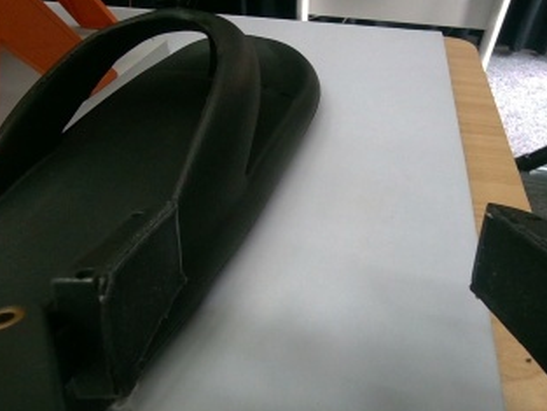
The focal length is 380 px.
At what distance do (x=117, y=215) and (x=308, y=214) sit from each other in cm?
8.1

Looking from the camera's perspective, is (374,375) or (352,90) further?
(352,90)

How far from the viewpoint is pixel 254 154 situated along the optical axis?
0.552 feet

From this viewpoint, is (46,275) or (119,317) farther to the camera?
(46,275)

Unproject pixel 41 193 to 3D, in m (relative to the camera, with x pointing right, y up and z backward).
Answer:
(-0.094, 0.005, -0.158)

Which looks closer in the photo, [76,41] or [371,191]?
[371,191]

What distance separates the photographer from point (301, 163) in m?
0.205

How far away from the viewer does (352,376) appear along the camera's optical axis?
12.1cm

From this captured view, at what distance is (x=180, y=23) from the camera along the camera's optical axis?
0.638 feet

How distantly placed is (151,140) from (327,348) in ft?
0.411

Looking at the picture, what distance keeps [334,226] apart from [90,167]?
11.1cm

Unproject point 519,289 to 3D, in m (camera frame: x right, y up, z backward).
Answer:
(0.053, -0.018, -0.079)

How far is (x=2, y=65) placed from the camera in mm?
187

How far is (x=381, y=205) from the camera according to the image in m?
0.180

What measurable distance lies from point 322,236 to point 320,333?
0.046m

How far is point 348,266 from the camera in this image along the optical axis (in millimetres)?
154

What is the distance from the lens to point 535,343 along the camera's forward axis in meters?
0.075

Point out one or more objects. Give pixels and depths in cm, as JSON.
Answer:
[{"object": "sandal", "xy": [121, 154], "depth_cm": 17.7}]
